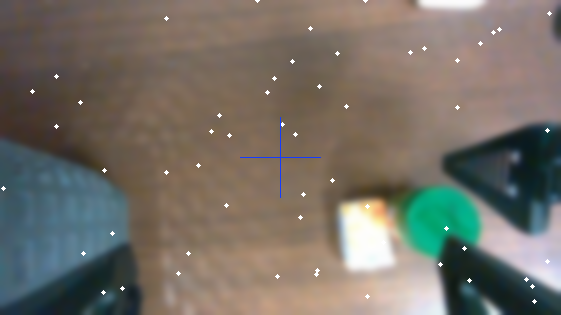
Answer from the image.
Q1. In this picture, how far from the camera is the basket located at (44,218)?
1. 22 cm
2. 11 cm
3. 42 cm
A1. 1.

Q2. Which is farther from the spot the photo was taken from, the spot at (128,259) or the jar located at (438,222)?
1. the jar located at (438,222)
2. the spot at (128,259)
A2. 1.

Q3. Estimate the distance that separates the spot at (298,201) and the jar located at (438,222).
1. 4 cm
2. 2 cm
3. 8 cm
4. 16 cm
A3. 4.

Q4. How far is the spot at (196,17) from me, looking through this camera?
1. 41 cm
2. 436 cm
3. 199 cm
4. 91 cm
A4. 1.

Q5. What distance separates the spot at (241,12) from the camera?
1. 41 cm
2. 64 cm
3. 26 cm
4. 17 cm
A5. 1.

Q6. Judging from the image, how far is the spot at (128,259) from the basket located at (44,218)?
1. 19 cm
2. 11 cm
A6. 1.

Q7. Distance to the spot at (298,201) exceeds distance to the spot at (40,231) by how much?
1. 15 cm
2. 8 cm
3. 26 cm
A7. 1.

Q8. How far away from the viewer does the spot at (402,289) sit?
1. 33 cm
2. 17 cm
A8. 1.

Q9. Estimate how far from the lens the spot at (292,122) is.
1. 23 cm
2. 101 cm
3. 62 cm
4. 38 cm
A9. 4.

